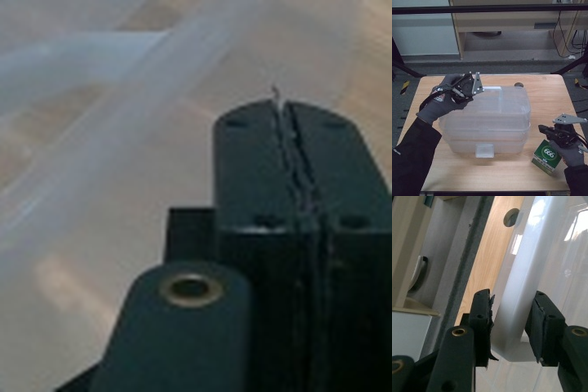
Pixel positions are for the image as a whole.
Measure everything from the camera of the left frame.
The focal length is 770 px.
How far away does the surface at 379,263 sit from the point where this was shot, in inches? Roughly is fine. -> 3 in.
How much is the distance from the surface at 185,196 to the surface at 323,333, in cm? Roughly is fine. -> 17 cm.
